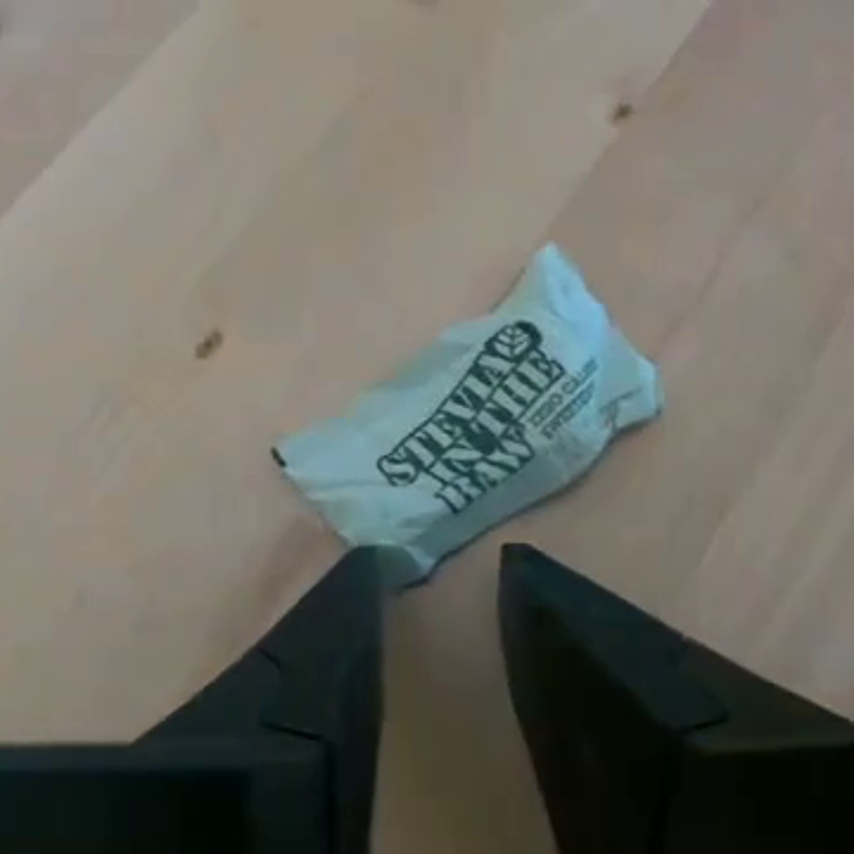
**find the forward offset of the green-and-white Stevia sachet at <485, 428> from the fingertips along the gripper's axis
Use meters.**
Around 0.013 m

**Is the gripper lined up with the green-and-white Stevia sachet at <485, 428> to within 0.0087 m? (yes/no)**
No

